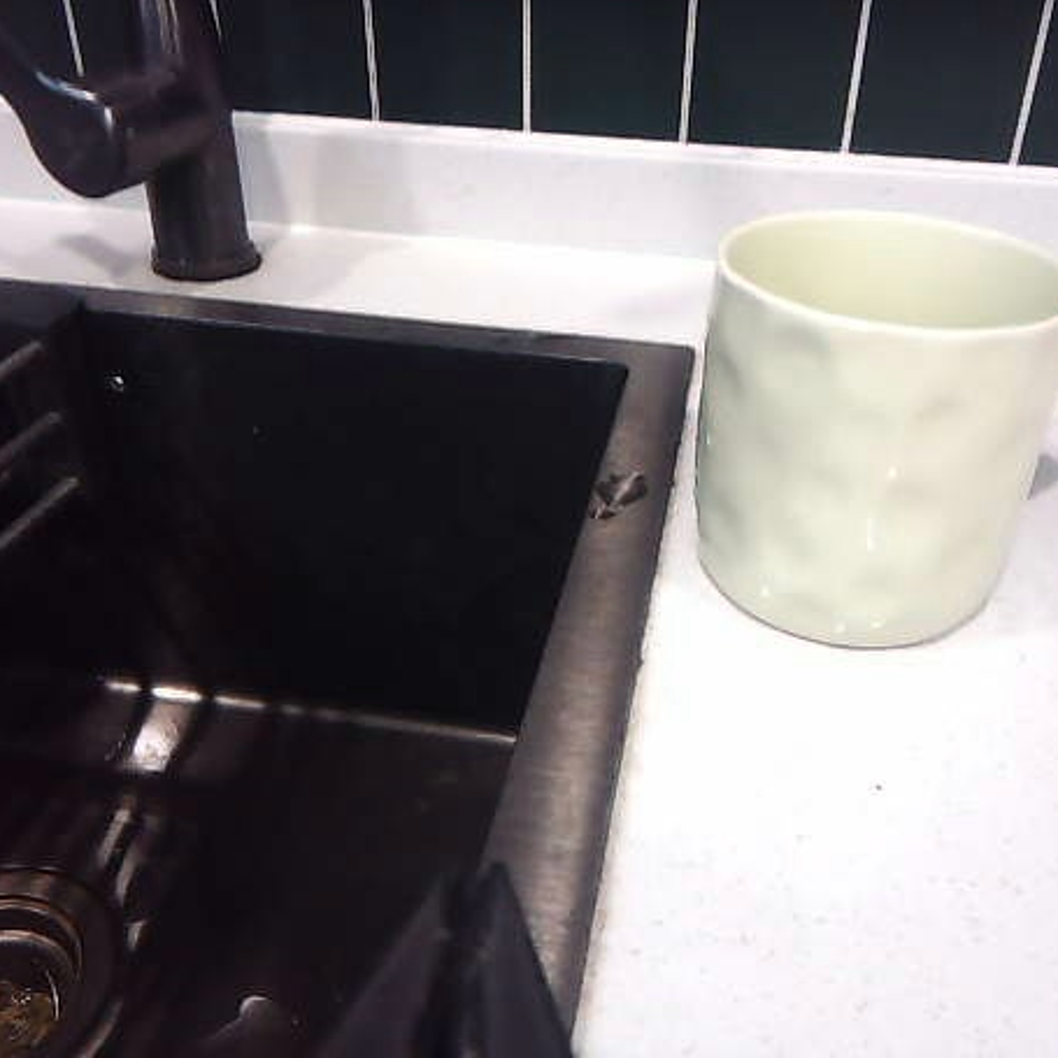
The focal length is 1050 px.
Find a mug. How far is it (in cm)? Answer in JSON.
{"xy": [889, 429], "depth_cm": 24.6}
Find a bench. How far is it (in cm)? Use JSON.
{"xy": [1033, 849], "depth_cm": 22.6}
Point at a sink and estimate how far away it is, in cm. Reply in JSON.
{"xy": [594, 638], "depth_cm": 27.7}
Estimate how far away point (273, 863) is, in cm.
44.2
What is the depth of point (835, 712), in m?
0.26
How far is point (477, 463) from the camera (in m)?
0.44
